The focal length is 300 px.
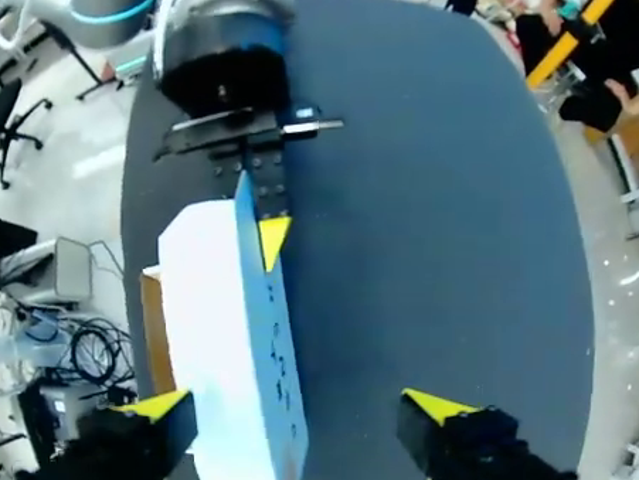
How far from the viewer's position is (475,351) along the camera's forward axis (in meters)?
0.305

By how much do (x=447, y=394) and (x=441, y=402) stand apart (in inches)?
10.10

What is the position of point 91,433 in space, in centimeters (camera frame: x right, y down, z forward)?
(-6.5, 5.3, 5.2)

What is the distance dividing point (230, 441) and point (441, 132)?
418 millimetres

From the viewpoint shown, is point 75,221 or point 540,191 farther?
point 75,221

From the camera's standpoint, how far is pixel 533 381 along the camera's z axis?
299mm

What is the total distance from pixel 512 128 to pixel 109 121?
5.612 feet

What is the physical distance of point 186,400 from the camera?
0.316ft

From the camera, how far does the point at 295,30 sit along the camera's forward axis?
41.1 cm

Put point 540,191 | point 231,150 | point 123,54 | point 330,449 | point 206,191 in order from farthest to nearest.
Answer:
point 123,54
point 540,191
point 206,191
point 330,449
point 231,150

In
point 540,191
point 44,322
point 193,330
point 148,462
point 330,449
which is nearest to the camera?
point 148,462

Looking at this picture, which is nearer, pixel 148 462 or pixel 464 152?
pixel 148 462

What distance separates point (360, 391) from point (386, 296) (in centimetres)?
10.7

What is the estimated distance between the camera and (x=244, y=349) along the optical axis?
0.410 ft

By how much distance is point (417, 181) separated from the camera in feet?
1.148

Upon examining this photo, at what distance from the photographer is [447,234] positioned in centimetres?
33.6

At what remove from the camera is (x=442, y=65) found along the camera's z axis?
412 mm

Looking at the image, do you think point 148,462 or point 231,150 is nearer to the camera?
point 148,462

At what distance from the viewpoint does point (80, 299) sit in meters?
0.835

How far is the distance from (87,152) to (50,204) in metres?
0.348

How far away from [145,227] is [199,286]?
9.87 inches

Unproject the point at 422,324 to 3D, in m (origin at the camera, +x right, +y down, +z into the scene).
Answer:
(0.117, 0.092, 0.309)

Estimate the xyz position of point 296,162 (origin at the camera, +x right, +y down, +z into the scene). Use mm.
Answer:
(-26, -93, 346)
